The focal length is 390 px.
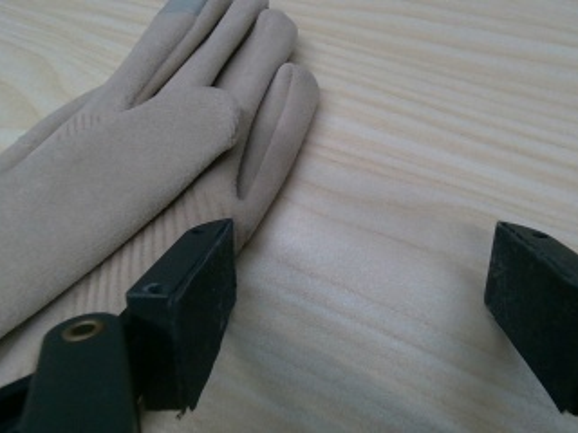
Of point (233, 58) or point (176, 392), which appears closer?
point (176, 392)

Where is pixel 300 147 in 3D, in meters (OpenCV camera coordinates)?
(0.004, -0.023, 0.129)

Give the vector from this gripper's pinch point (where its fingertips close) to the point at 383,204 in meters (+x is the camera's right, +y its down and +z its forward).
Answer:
(0.011, -0.012, 0.009)

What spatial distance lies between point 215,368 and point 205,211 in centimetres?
4.0

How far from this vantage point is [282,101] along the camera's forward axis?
11.8cm

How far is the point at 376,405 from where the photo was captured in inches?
3.67

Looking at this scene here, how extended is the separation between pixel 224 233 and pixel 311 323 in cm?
3.7

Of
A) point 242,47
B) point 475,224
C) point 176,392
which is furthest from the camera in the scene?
point 242,47

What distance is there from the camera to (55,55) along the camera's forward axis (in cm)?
16.6

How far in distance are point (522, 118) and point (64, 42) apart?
183 mm

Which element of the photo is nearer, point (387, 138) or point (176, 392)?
point (176, 392)

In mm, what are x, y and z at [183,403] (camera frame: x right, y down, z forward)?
(-18, 31, 67)

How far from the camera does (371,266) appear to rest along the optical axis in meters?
0.111

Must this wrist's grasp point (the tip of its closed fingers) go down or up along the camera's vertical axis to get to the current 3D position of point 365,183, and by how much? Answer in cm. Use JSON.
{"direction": "up", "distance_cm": 1.9}

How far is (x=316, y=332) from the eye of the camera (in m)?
0.103

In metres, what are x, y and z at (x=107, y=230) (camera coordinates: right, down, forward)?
(-0.042, 0.003, 0.095)

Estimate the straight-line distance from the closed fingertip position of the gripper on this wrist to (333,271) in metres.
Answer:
0.009

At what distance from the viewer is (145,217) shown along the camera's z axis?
0.321 feet

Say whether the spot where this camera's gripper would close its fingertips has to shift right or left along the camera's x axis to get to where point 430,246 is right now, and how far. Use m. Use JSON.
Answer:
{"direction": "right", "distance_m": 0.023}

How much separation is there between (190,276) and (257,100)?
68 millimetres

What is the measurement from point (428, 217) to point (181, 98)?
79 mm

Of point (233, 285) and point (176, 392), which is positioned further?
point (233, 285)

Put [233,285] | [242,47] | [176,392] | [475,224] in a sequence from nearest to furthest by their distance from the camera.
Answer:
[176,392] < [233,285] < [475,224] < [242,47]

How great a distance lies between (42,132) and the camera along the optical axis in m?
0.128

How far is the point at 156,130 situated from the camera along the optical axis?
4.16 inches

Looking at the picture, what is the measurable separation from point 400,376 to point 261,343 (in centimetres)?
3.6

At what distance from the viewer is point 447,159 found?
0.127 metres
